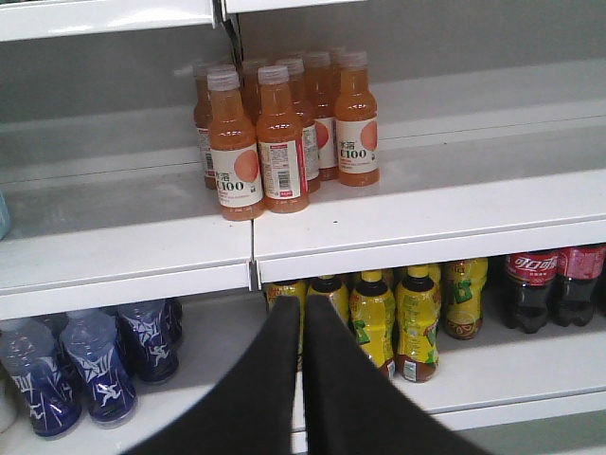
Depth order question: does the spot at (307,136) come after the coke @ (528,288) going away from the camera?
no
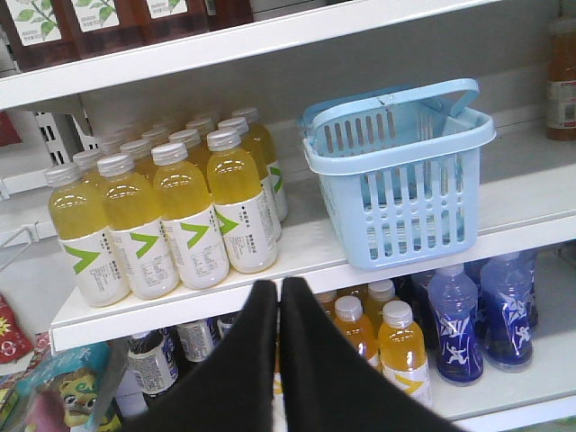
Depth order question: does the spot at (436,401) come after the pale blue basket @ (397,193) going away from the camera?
yes
